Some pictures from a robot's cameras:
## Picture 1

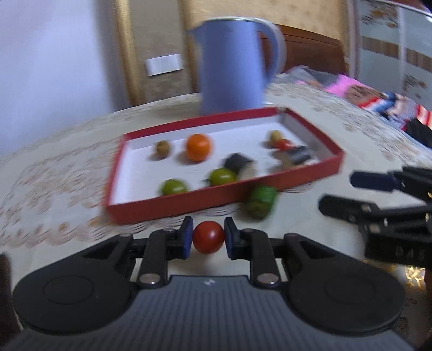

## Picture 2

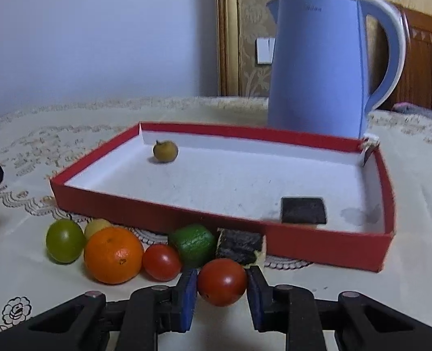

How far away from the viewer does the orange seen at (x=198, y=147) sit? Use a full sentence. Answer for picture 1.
The distance between the lens and the orange seen at (x=198, y=147) is 284 millimetres.
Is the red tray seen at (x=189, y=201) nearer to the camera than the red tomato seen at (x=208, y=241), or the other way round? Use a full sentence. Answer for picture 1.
Depth-wise, of the red tomato seen at (x=208, y=241) and the red tray seen at (x=189, y=201), the nearer is the red tomato.
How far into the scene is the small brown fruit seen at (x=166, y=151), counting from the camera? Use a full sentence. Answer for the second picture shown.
The distance from the camera to the small brown fruit seen at (x=166, y=151) is 363 millimetres.
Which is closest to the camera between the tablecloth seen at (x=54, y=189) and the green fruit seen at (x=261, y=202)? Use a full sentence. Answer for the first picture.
Of the tablecloth seen at (x=54, y=189) and the green fruit seen at (x=261, y=202), nearest the camera position is the green fruit.
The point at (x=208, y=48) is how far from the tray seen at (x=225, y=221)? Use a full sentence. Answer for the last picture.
The tray seen at (x=225, y=221) and the point at (x=208, y=48) sit about 1002 millimetres from each other.
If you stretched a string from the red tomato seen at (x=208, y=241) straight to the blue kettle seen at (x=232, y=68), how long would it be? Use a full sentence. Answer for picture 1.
In the real scene, the red tomato seen at (x=208, y=241) and the blue kettle seen at (x=232, y=68) are separated by 361 millimetres, point to point.
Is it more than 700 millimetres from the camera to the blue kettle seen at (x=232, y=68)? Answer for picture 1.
No
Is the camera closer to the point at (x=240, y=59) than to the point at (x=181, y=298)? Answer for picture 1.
No
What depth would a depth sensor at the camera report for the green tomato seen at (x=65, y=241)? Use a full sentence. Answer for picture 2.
The green tomato seen at (x=65, y=241) has a depth from the camera of 212 millimetres.
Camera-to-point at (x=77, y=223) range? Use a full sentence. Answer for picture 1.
Judging by eye, the point at (x=77, y=223) is 216 millimetres from the camera.
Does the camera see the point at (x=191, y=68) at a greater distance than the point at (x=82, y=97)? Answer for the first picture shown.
Yes
